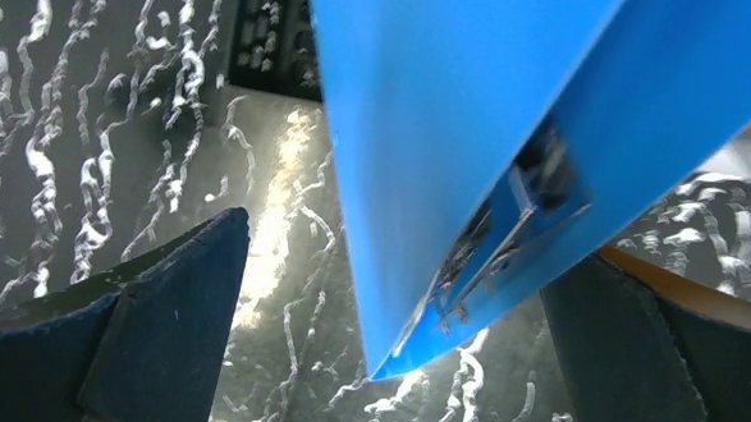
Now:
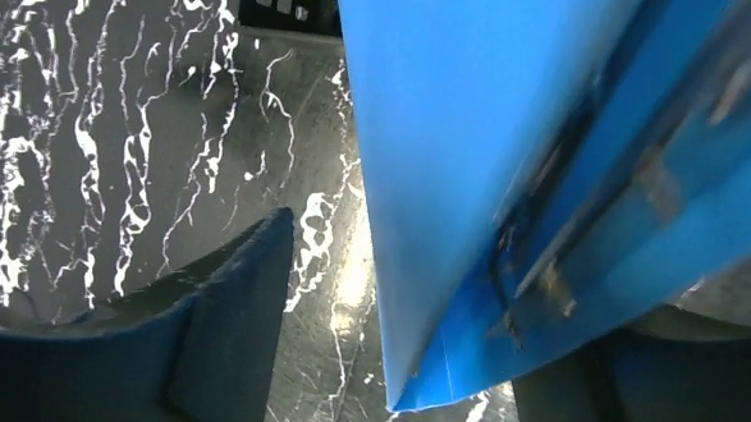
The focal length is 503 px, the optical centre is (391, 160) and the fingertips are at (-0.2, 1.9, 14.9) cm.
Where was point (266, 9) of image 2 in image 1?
[242, 67]
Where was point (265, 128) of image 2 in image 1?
[227, 157]
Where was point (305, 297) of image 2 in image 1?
[262, 300]
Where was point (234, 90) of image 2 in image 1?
[197, 121]
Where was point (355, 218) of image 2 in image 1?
[309, 233]
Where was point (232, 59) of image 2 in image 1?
[197, 94]
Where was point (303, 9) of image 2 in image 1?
[268, 60]
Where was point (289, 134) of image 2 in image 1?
[249, 163]
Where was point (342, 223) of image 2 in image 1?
[297, 238]
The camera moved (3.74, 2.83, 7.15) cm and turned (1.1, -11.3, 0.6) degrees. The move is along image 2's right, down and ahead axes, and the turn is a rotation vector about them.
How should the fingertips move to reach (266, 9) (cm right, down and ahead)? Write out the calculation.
In image 1: (242, 67)
Lens distortion: small
With the camera's turn undone = (242, 67) rotated by (-1.1, 11.3, -0.6) degrees = (345, 81)
Disparity in x = 345 - 266 = 79 px
Pixels from centre = 345 - 391 = -46 px
Depth = (focal length * move right - pixels from centre * move ahead) / disparity = (503 * 3.74 - (-46) * 7.15) / 79 = (1881.22 - (-328.9)) / 79 = 2210.12 / 79 = 28.0 cm
Right of the camera = (x - centre x) * depth / focal length = (266 - 391) * 28.0 / 503 = -7.0 cm
Down from the camera = (y - centre y) * depth / focal length = (9 - 160) * 28.0 / 503 = -8.4 cm
Offset = (right, down, depth) - fingertips = (-7.0, -8.4, 28.0) - (-0.2, 1.9, 14.9) = (-6.8, -10.3, 13.1) cm
Between the fingers? no
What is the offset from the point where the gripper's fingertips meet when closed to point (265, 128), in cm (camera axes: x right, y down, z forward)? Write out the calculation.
In image 1: (227, 157)
Lens distortion: small
With the camera's turn undone = (227, 157) rotated by (-1.1, 11.3, -0.6) degrees = (331, 168)
Disparity in x = 331 - 265 = 66 px
Pixels from centre = 331 - 391 = -60 px
Depth = (focal length * move right - pixels from centre * move ahead) / disparity = (503 * 3.74 - (-60) * 7.15) / 66 = (1881.22 - (-429)) / 66 = 2310.22 / 66 = 35.0 cm
Right of the camera = (x - centre x) * depth / focal length = (265 - 391) * 35.0 / 503 = -8.8 cm
Down from the camera = (y - centre y) * depth / focal length = (128 - 160) * 35.0 / 503 = -2.2 cm
Offset = (right, down, depth) - fingertips = (-8.8, -2.2, 35.0) - (-0.2, 1.9, 14.9) = (-8.6, -4.1, 20.1) cm
Between the fingers? no
